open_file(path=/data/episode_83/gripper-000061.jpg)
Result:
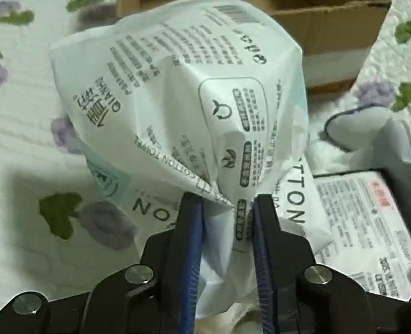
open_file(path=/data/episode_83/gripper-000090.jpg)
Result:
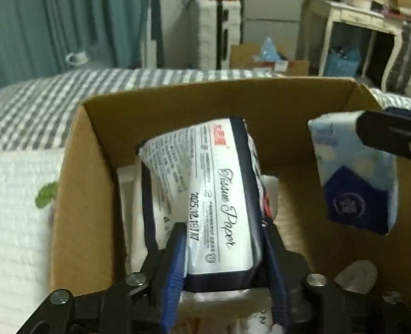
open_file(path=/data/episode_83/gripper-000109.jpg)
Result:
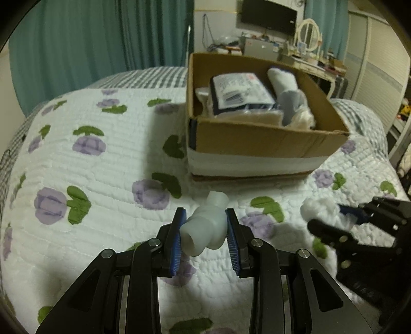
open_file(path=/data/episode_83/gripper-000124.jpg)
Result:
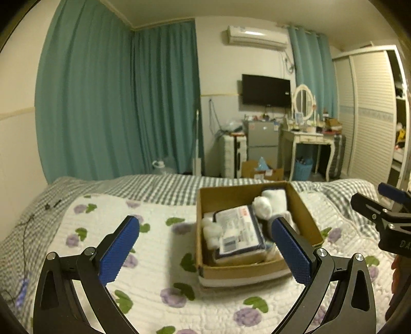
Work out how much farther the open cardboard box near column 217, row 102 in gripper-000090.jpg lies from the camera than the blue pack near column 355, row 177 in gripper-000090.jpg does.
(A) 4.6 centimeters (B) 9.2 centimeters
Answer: (A) 4.6 centimeters
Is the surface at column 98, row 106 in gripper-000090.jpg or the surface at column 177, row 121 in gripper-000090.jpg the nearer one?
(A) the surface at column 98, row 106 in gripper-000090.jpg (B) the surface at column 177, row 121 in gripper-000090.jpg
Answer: (A) the surface at column 98, row 106 in gripper-000090.jpg
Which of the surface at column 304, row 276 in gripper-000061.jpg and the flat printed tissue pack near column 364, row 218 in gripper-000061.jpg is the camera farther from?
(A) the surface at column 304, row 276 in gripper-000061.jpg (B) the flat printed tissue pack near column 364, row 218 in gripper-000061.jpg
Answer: (B) the flat printed tissue pack near column 364, row 218 in gripper-000061.jpg
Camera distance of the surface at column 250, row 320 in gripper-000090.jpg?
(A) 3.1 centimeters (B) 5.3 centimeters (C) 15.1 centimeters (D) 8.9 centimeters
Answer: (C) 15.1 centimeters
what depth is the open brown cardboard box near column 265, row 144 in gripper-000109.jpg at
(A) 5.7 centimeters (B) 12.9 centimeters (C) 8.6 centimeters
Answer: (B) 12.9 centimeters
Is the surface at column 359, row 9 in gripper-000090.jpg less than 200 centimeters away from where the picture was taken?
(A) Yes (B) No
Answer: (A) Yes
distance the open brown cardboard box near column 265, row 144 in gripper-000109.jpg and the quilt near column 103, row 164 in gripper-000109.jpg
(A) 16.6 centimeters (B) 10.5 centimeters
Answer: (A) 16.6 centimeters
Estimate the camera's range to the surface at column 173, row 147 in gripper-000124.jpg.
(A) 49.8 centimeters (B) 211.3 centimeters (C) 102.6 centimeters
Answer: (B) 211.3 centimeters
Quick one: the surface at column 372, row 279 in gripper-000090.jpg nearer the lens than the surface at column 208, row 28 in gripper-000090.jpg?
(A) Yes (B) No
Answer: (A) Yes
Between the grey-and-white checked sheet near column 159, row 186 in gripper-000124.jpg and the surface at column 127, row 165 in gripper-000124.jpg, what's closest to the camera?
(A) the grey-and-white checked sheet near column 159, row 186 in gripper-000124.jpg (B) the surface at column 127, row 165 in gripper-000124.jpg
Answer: (A) the grey-and-white checked sheet near column 159, row 186 in gripper-000124.jpg
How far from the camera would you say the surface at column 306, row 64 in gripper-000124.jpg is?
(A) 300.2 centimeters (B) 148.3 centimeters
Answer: (B) 148.3 centimeters
